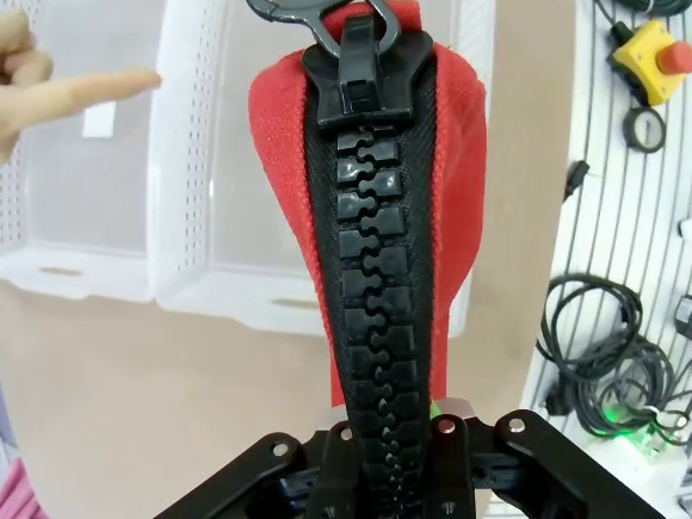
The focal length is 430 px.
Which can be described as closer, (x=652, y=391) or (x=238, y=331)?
(x=238, y=331)

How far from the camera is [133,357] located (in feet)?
1.249

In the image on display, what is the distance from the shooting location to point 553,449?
0.296 feet

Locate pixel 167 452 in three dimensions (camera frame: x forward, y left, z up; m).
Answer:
(0.404, 0.191, -0.205)

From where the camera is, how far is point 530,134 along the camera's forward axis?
31.9cm

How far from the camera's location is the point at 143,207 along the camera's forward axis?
34.6 centimetres

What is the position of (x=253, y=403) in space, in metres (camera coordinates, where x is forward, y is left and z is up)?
(0.383, 0.086, -0.134)

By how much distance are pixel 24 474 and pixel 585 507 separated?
207.2cm

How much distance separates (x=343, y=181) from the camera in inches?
3.12

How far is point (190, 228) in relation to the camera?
1.038 feet

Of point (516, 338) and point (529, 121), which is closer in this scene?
point (529, 121)

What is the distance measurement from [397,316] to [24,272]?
0.359m

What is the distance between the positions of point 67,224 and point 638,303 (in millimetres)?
656

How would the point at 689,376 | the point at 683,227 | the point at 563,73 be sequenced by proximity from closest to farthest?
the point at 563,73, the point at 683,227, the point at 689,376

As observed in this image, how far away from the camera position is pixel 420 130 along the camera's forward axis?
0.282 feet

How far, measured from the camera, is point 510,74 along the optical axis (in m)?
0.310

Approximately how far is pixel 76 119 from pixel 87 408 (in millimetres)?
302

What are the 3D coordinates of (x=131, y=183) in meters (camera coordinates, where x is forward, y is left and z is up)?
(0.343, 0.187, 0.066)

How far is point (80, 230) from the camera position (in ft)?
1.163

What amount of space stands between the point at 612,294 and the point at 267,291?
0.416 meters

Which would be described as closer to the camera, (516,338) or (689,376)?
(516,338)

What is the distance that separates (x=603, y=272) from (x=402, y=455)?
49.9cm

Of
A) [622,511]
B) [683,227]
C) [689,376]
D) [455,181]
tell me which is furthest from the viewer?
[689,376]
